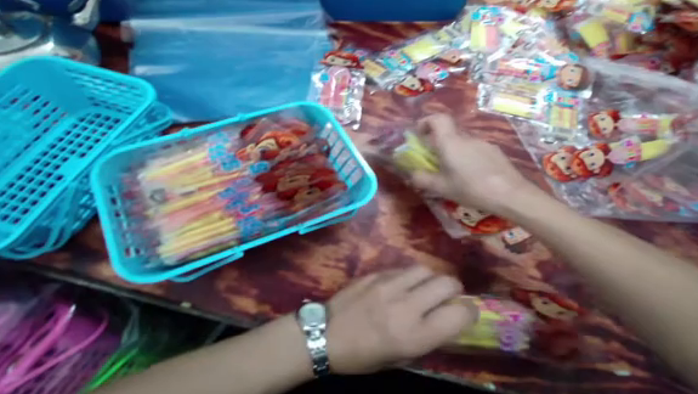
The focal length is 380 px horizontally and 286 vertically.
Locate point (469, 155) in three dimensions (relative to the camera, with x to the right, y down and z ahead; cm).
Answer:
(10.4, -4.7, 33.0)

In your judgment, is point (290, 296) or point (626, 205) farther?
point (626, 205)

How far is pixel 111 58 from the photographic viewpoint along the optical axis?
0.434 metres

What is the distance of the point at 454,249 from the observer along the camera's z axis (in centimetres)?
42.7

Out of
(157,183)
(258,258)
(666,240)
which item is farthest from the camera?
(666,240)

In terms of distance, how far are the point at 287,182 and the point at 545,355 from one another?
274 millimetres

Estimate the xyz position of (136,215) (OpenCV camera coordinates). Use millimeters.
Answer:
(-157, 15, 305)

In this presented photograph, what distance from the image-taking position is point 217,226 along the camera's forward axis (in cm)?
30.8

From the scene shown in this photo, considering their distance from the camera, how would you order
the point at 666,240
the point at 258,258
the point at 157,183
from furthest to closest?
the point at 666,240
the point at 258,258
the point at 157,183

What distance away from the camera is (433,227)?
429 millimetres

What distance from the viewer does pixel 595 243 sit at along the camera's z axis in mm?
268

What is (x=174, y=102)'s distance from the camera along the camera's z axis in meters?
0.426

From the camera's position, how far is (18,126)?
14.45 inches

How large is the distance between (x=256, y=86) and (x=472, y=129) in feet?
0.927

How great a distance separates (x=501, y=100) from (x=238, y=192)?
36.8 cm

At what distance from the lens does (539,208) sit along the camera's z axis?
0.293 meters

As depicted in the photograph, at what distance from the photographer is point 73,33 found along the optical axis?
0.389m

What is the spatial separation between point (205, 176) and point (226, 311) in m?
0.170

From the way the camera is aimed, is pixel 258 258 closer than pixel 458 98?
Yes

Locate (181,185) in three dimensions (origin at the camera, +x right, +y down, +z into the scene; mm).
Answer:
(-129, -14, 308)

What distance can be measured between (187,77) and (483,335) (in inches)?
17.95

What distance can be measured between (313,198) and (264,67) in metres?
0.276

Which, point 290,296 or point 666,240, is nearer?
point 290,296
